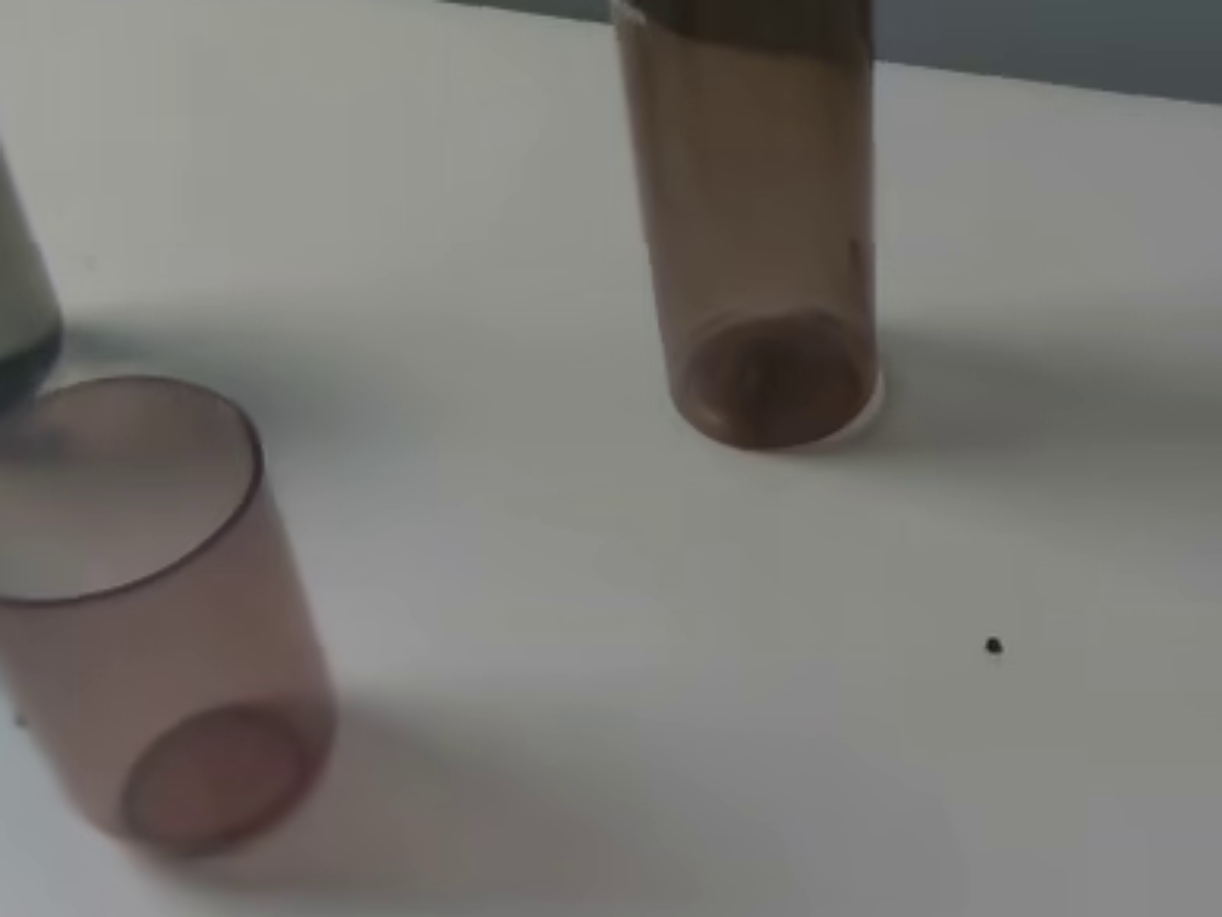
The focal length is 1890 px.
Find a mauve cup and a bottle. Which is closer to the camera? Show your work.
Mauve cup: at (130, 603), depth ≈ 39.5 cm
Bottle: at (751, 140), depth ≈ 48.3 cm
Compare the depths: 39.5 < 48.3
Answer: mauve cup
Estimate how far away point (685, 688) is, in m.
0.480
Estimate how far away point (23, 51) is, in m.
0.704
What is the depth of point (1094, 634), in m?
0.488
